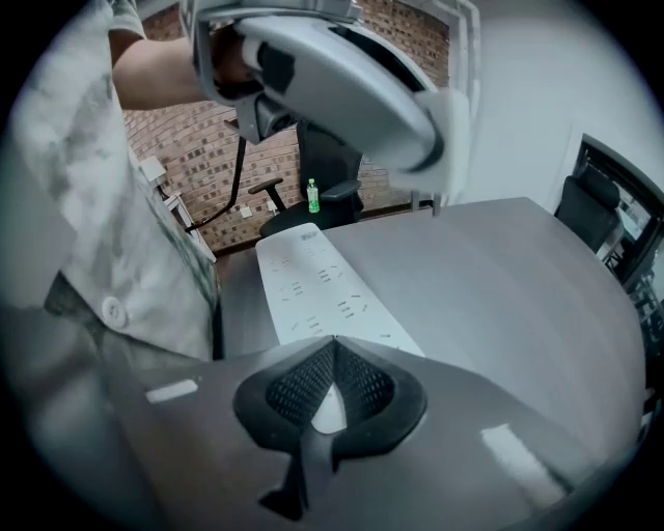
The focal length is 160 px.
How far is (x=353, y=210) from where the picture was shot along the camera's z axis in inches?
33.14

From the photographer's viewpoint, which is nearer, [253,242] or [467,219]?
[467,219]

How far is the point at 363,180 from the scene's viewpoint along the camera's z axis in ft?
4.386

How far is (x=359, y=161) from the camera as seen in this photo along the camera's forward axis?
2.280ft

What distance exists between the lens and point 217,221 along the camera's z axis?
1.129 m

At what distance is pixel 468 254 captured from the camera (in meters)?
0.177

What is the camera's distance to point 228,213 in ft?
3.697

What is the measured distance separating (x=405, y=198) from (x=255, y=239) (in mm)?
1633

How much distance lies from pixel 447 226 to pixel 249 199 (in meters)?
1.321

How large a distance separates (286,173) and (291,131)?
317 millimetres

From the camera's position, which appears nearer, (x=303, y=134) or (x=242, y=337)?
(x=242, y=337)

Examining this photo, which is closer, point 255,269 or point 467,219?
point 255,269

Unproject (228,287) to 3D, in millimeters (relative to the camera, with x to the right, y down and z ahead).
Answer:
(-127, 30, 170)

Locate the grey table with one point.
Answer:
(498,281)

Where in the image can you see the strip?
(316, 281)

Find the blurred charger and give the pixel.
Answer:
(448, 136)

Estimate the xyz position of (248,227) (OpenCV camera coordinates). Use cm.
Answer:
(-74.6, -31.6, 127.0)

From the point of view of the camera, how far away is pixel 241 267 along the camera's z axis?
0.634ft

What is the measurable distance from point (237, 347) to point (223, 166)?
1.300m

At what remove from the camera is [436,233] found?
21.5 cm
